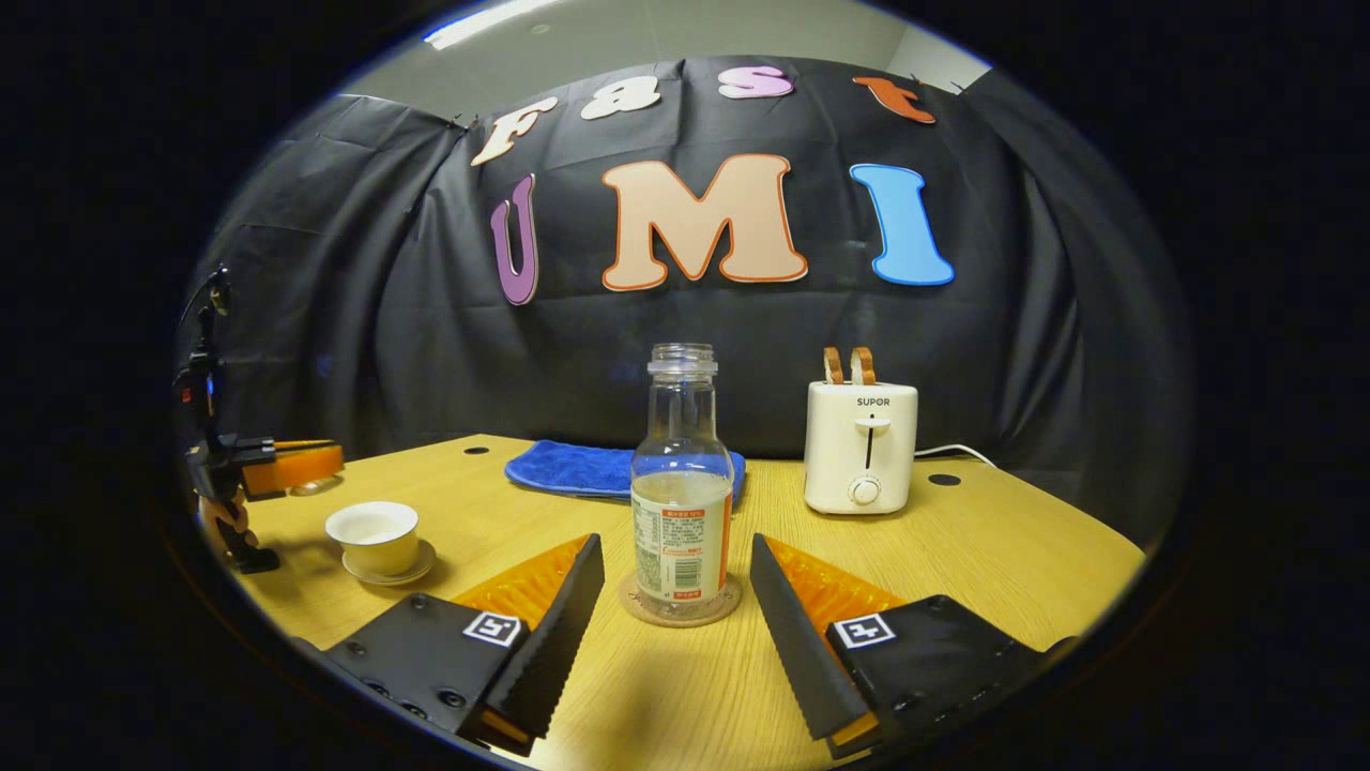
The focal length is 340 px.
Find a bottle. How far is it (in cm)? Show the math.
Pixel: (682, 462)
Opposite edges: (632, 481), (732, 481)
Size in the image = 732 − 632 = 100 px
Physical size ≈ 5.4 cm
Distance = focal length × physical size / size in the image = 340 × 5.4 / 100 = 18.4 cm
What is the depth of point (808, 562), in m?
0.113
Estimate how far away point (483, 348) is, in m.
0.760
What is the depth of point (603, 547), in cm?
29.4
